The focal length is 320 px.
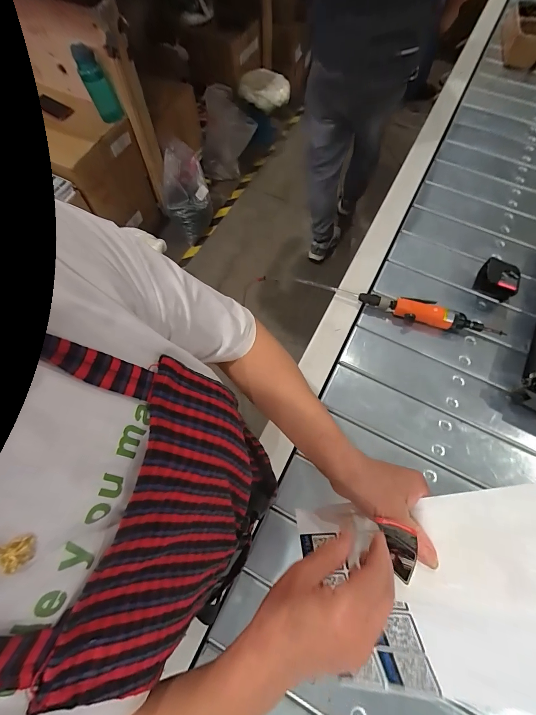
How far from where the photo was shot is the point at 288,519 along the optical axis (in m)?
0.526

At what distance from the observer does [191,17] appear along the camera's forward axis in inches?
69.68

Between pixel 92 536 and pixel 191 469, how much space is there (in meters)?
0.066

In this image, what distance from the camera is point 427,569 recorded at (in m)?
0.282

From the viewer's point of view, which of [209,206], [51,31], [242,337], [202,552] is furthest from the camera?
[209,206]

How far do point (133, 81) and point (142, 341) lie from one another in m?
1.445

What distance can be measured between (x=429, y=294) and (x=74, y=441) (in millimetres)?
799

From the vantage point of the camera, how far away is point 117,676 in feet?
0.604

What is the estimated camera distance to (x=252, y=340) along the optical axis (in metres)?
0.339

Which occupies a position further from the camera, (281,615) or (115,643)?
(281,615)

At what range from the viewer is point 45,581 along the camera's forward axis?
159 millimetres

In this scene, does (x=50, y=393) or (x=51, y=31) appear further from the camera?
(x=51, y=31)

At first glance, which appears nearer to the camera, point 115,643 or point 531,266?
point 115,643

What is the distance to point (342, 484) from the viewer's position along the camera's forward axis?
30.0 centimetres

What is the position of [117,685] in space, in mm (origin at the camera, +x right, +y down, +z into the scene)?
(-88, 191, 183)

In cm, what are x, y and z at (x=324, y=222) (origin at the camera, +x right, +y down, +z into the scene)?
(26.6, -64.1, 149.7)

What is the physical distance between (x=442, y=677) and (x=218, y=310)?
0.390 meters

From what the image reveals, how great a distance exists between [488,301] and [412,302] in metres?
0.212

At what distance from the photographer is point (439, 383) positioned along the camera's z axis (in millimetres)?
633

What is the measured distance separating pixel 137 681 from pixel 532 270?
106.8 cm

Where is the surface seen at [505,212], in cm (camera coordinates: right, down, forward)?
(62.6, -38.1, 83.3)

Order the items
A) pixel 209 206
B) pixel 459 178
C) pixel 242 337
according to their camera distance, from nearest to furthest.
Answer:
pixel 242 337, pixel 459 178, pixel 209 206

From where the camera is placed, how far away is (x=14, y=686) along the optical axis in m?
0.149
